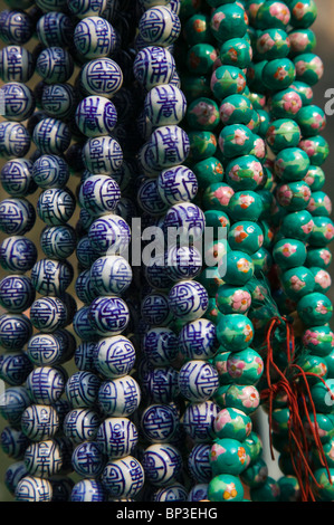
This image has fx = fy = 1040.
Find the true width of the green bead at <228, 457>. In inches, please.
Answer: 0.4 inches.
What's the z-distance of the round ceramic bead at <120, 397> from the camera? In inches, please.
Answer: 11.3 inches.
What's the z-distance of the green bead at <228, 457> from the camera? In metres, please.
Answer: 0.283 metres.
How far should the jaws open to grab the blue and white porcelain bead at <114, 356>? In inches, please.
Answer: 0.5 inches.
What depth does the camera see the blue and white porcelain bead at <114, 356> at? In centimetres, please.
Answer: 28.7 centimetres.
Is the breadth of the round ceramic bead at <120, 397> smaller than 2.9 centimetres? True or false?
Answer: True.
